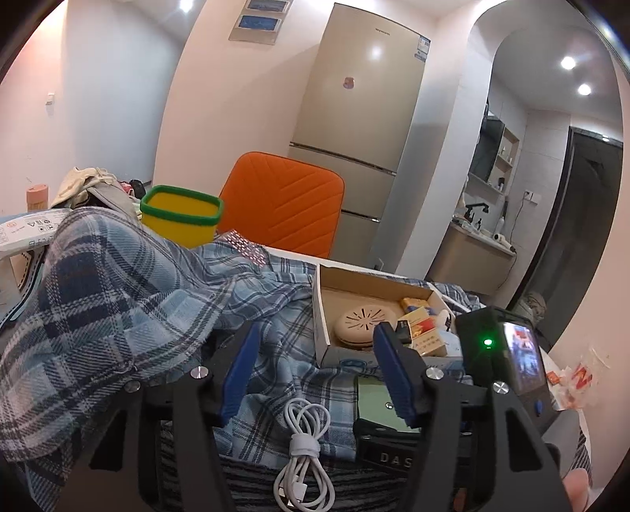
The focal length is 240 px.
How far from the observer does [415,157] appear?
135.4 centimetres

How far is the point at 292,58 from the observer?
3.703 feet

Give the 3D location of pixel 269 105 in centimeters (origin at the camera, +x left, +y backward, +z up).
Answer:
(28.0, -127.8, 99.2)

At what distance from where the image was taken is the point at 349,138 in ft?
3.177

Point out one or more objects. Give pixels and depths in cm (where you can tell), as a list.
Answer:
- cloth [118, 307]
- coiled white cable [303, 445]
- orange chair [282, 205]: 66.7 cm
- pouch [376, 406]: 21.8 cm

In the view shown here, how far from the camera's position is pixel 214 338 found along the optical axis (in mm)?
215

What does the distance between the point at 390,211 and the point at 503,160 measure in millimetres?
1256

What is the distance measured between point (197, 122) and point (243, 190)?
1081mm

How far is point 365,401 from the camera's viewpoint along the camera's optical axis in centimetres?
22.2

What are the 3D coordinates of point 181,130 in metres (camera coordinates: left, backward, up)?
(0.885, -1.267, 0.884)

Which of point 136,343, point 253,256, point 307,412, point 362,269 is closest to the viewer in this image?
point 136,343

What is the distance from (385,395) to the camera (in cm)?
23.4

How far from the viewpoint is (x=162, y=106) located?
2298 mm

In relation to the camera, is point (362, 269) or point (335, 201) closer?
point (362, 269)

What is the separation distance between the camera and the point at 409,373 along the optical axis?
7.4 cm

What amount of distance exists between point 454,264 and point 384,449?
62.34 inches

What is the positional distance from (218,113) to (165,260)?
1569mm

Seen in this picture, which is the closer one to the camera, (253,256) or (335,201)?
(253,256)
